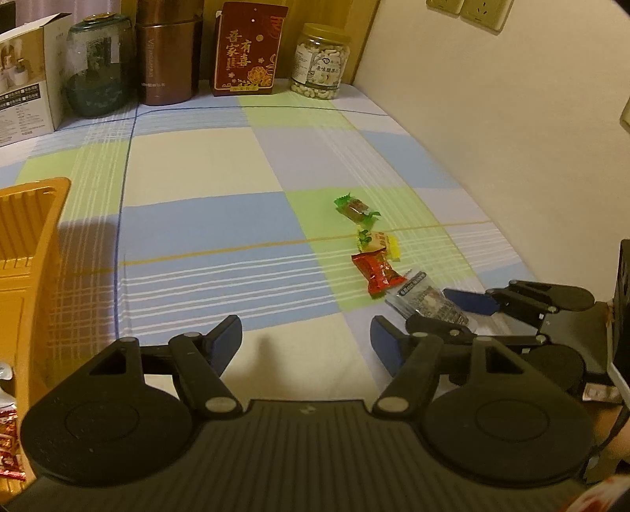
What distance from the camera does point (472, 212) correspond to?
1.228 ft

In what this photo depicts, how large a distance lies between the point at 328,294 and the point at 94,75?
450mm

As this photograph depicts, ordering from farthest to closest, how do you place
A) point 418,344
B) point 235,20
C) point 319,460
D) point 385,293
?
point 235,20 > point 385,293 > point 418,344 > point 319,460

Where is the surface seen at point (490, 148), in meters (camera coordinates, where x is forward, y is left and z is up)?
(0.357, -0.273, 0.150)

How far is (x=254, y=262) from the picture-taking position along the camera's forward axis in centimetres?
24.5

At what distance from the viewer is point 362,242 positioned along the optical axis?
0.900 ft

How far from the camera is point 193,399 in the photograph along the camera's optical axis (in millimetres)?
62

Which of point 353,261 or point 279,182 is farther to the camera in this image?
point 279,182

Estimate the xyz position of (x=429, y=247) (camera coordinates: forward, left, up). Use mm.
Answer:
(304, -136, 2)

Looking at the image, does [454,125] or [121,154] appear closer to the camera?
[121,154]

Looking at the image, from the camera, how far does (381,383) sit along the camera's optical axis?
0.197 meters

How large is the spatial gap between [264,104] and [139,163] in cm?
23.8

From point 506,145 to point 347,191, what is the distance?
0.252 meters

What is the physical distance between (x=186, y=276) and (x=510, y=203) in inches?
16.43

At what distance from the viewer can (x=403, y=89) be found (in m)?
0.487

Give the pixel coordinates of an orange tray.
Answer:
(28,252)

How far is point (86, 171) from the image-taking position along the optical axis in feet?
0.898

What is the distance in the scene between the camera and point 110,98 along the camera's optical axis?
13.35 inches
